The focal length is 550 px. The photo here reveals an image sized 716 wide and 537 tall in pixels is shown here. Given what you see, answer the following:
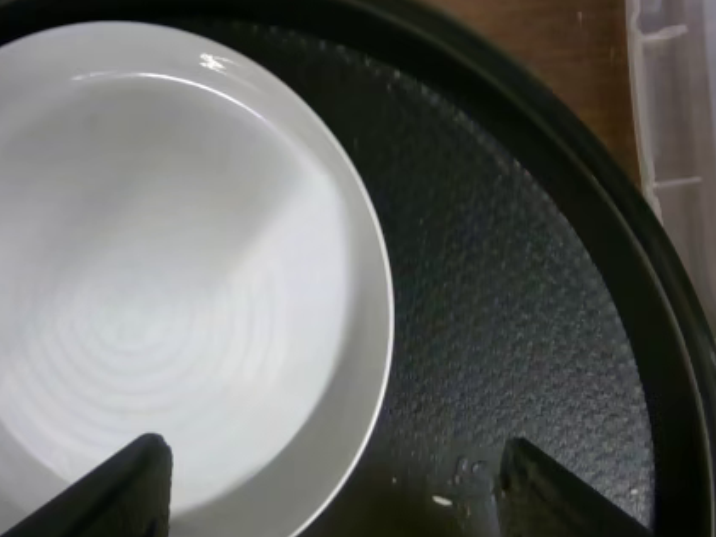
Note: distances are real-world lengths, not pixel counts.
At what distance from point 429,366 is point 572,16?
125 mm

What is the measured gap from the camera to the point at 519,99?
0.547 feet

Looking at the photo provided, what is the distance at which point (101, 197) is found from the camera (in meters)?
0.193

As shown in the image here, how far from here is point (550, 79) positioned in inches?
7.26

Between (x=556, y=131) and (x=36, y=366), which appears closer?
(x=556, y=131)

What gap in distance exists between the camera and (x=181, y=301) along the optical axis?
0.633 ft

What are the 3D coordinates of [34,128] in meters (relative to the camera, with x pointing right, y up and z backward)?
(-0.113, 0.049, -0.186)

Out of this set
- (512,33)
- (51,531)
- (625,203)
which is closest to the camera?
(51,531)

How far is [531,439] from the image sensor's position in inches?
7.36

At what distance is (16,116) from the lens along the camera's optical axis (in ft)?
0.600

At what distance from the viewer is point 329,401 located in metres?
0.186

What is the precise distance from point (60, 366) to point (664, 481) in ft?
0.692

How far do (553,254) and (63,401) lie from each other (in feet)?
0.593

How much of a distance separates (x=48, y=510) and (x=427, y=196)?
5.73 inches

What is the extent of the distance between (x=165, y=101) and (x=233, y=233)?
0.051 metres

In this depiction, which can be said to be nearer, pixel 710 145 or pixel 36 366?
pixel 710 145

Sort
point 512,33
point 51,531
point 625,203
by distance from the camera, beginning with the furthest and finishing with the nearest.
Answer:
point 512,33, point 625,203, point 51,531

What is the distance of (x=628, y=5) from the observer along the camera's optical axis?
7.13 inches

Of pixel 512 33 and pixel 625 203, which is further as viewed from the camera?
pixel 512 33

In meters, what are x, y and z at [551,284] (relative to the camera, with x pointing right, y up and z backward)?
(0.063, -0.005, -0.184)

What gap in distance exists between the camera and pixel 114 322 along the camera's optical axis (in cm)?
19.5

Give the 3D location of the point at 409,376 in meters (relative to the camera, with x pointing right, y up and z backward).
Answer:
(0.017, -0.037, -0.189)

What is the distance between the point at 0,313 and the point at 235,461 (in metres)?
0.103
